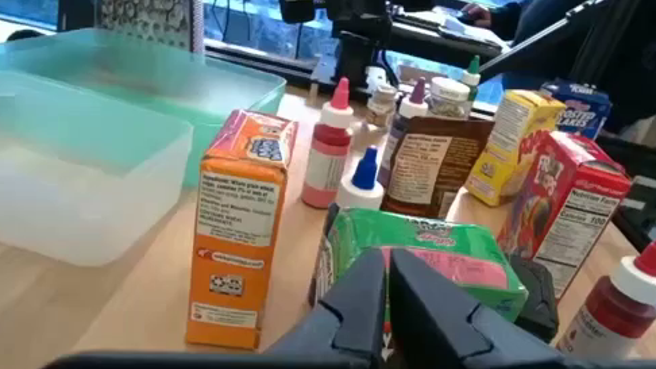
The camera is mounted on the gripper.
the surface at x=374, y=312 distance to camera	70 millimetres
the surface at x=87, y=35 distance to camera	540 millimetres
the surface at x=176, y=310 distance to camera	275 millimetres
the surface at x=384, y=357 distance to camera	178 millimetres
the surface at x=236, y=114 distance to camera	245 millimetres
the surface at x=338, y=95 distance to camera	375 millimetres
